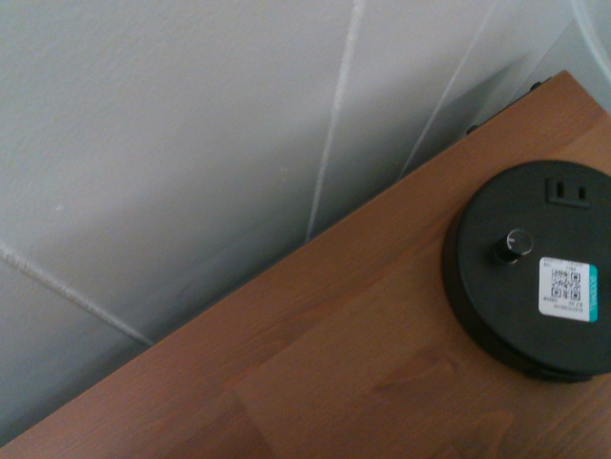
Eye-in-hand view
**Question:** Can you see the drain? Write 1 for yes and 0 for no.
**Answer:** 0

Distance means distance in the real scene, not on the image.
**Question:** What is the direct line distance between the point at (520, 93) and the point at (416, 202)?
**Answer:** 21.2 centimeters

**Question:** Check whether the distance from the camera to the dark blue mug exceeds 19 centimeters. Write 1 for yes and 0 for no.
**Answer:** not visible

